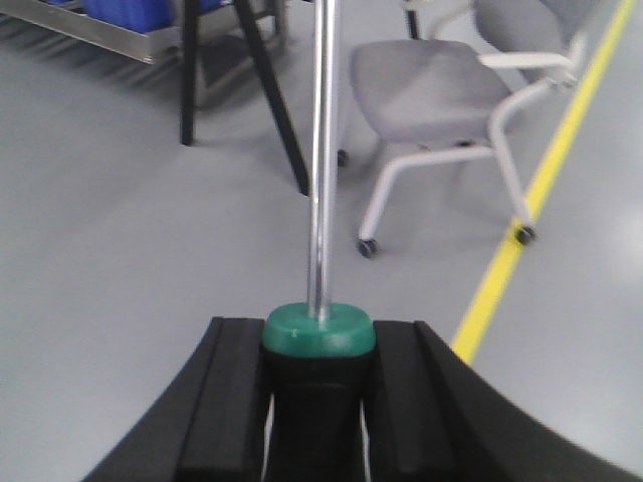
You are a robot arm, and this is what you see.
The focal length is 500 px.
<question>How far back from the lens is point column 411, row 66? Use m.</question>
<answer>1.480 m.</answer>
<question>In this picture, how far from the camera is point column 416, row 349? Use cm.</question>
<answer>10.5 cm.</answer>
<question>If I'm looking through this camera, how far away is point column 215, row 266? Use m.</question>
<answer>1.518 m.</answer>
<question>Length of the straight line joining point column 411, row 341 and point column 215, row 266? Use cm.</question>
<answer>145.5 cm.</answer>
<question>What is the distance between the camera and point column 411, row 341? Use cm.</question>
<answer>10.8 cm.</answer>
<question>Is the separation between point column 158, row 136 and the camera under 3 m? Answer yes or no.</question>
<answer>Yes.</answer>
